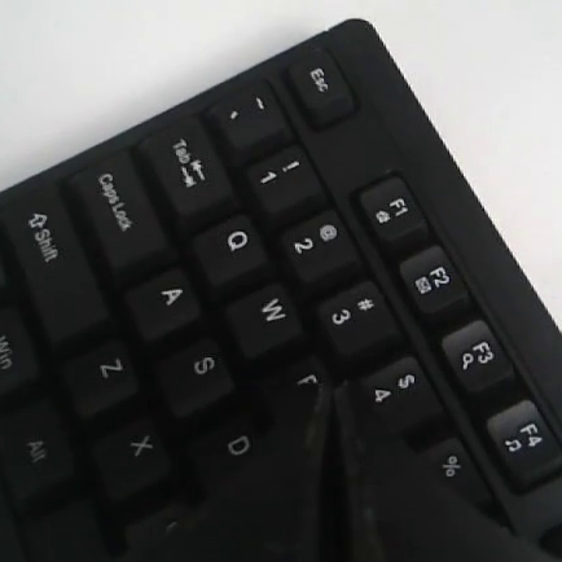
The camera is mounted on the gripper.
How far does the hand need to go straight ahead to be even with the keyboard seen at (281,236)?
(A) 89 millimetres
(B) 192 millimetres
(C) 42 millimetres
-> (C) 42 millimetres
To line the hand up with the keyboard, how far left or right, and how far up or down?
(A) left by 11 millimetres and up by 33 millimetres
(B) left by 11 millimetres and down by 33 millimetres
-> (A) left by 11 millimetres and up by 33 millimetres
